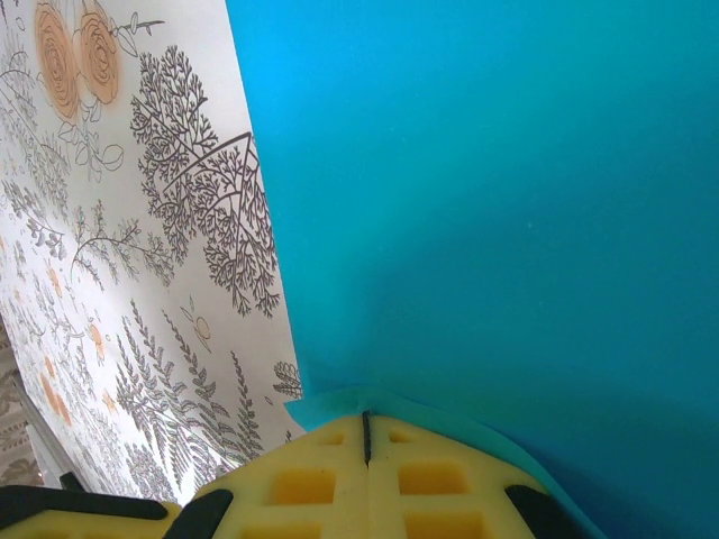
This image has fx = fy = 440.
The depth offset of the spot at pixel (119,331) relative to the paper near (506,202) is 5 inches.
The spot at pixel (185,170) is at a depth of 5 inches.
The spot at pixel (119,331) lies at a distance from the spot at pixel (558,377) of about 8 inches.
The spot at pixel (291,219) lies at roughly 4 inches from the camera.
From the look of it, the spot at pixel (48,512) is 4 inches from the camera.
Seen from the camera, the spot at pixel (336,231) lies at a depth of 3 inches.
